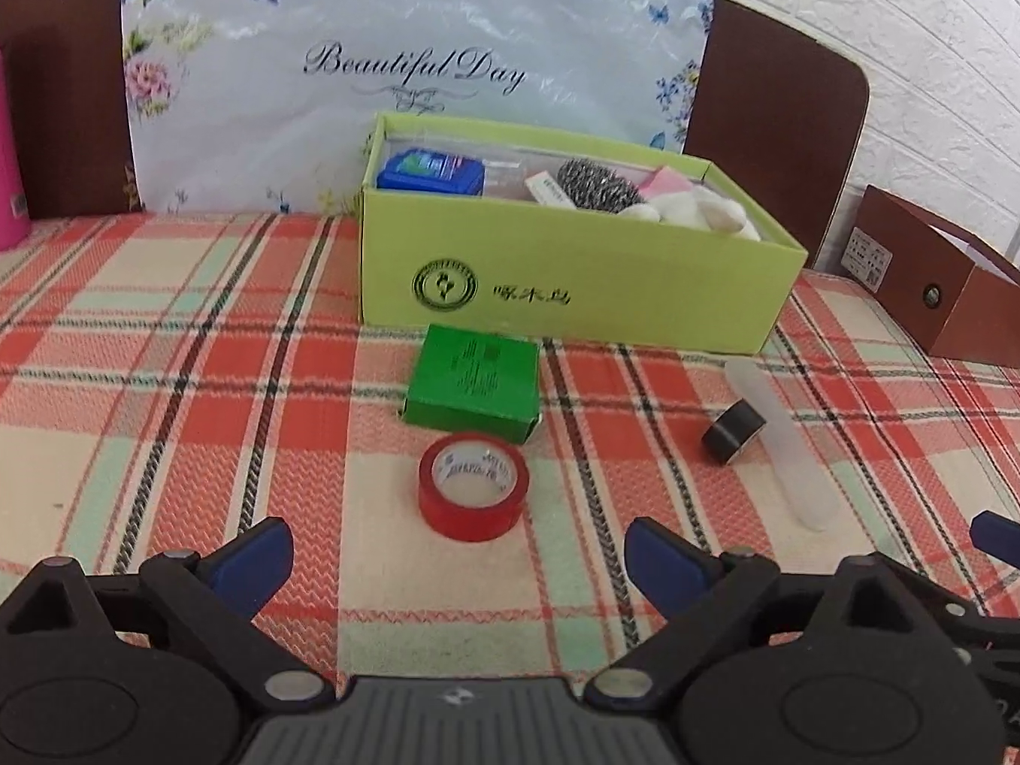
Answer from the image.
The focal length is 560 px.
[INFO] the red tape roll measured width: 45 millimeters.
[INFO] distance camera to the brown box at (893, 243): 446 millimeters.
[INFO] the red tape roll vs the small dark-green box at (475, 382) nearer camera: The red tape roll.
